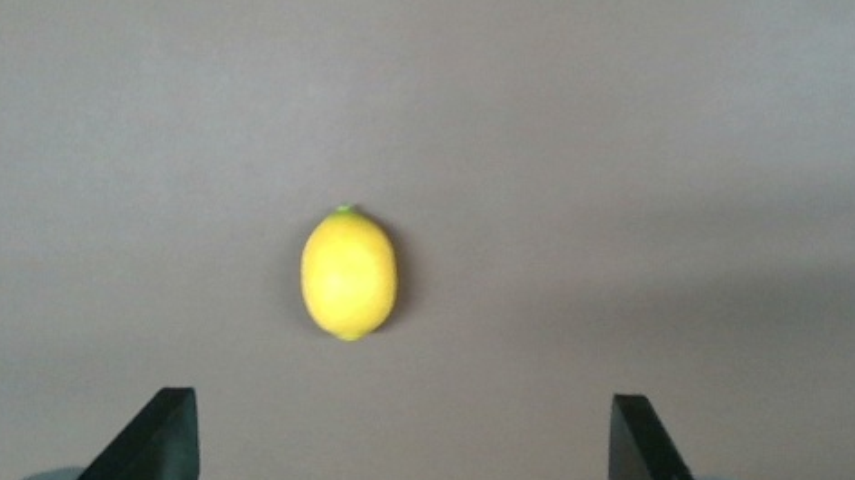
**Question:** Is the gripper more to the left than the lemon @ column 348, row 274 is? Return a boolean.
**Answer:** False

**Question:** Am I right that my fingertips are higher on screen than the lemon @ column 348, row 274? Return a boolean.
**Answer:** False

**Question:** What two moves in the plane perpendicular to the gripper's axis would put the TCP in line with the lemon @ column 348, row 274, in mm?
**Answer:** 57 to the left, then 38 down

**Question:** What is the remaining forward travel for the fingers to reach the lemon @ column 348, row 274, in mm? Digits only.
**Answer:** 302

